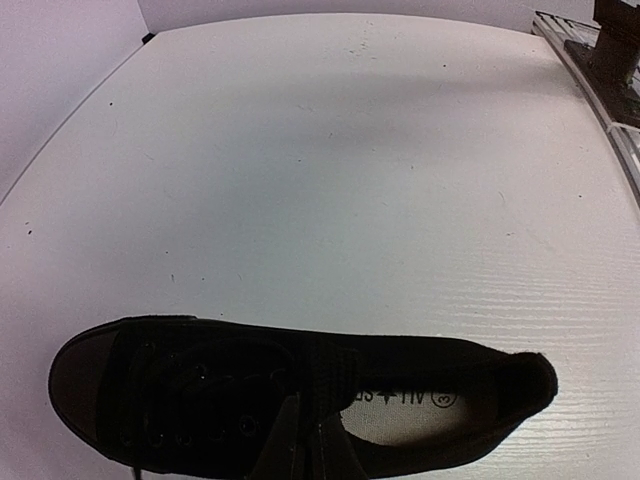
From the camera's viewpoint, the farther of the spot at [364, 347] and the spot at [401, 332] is the spot at [401, 332].
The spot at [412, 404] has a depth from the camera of 144 mm.
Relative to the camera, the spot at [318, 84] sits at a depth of 340 mm.
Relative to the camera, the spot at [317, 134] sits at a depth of 291 mm.
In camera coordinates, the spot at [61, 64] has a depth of 405 mm.
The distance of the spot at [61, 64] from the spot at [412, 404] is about 637 mm.
